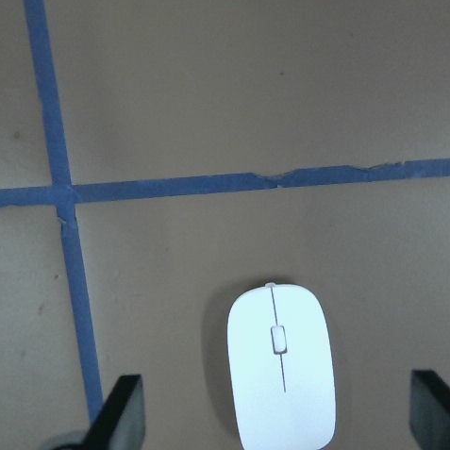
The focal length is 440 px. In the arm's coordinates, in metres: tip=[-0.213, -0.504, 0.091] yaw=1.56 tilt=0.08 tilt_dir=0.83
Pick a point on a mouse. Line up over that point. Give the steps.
Mouse: at (278, 339)
Spot straight below the gripper: (253, 303)
Offset right in the picture ≈ 0.012 m
Offset up in the picture ≈ -0.019 m
Picture right, in the arm's axes = (cos(yaw), sin(yaw)) = (cos(1.56), sin(1.56)) = (0.011, 1.000)
Picture up, in the arm's axes = (-sin(yaw), cos(yaw)) = (-1.000, 0.011)
Move = offset right · picture right + offset up · picture up = 0.012 · (0.011, 1.000) + (-0.019) · (-1.000, 0.011) = (0.019, 0.012) m
New position = tip + move = (-0.213, -0.504) + (0.019, 0.012) = (-0.194, -0.492) m
Distance to move = √(0.019² + 0.012²) = 0.022 m
Lined up to begin with (within 0.02 m)? 0.022 ≥ 0.02, so no
